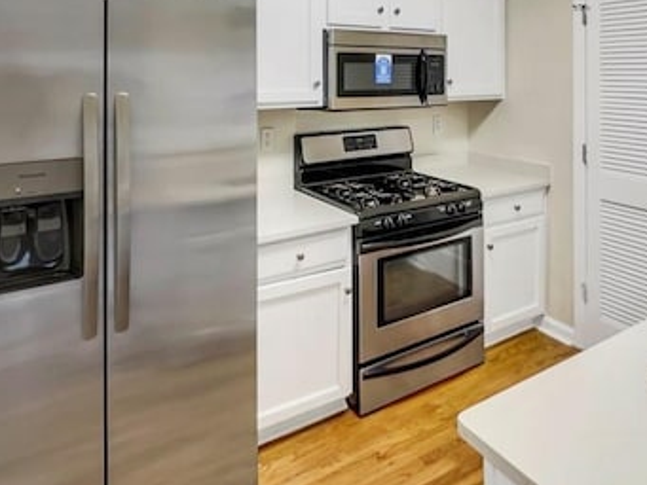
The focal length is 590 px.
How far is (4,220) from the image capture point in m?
1.61

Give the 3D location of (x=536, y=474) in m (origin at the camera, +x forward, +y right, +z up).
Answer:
(0.93, 0.33, -0.36)

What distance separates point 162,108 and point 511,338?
2.47 m

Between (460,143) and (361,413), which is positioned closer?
(361,413)

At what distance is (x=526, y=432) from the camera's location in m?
1.03

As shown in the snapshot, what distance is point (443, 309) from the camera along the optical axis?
9.53ft

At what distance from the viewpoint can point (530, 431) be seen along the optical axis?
1.03 meters

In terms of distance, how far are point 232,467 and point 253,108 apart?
1.21 m

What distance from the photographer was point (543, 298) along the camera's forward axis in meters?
3.42

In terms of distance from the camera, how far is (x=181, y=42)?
1.76 meters

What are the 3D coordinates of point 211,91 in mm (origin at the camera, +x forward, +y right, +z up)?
(1823, -343, 472)

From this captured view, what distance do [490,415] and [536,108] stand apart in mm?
2582

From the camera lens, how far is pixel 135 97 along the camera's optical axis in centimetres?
170

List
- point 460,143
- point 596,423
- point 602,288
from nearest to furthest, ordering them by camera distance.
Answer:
point 596,423, point 602,288, point 460,143

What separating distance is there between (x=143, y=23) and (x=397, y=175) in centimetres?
186

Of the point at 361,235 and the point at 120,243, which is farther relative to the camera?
the point at 361,235

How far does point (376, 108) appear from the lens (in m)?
2.95

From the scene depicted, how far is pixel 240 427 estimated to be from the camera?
6.81 feet

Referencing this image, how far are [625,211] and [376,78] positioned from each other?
4.66ft

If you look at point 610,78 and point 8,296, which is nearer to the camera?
point 8,296

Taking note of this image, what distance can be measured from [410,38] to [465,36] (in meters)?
0.44

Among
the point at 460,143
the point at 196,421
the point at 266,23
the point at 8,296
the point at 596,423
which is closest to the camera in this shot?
the point at 596,423

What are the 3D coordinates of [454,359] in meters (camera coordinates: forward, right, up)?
(3.01, 0.67, -0.58)
